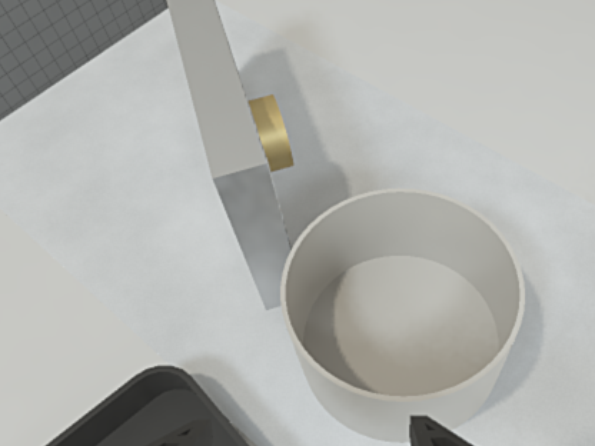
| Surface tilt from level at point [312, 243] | 90 deg |
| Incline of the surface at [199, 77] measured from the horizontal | 0 deg |
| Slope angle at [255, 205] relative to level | 90 deg |
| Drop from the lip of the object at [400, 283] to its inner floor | 5 cm |
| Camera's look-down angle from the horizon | 53 deg |
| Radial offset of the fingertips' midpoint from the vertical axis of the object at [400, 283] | 8 cm |
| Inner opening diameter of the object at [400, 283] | 9 cm |
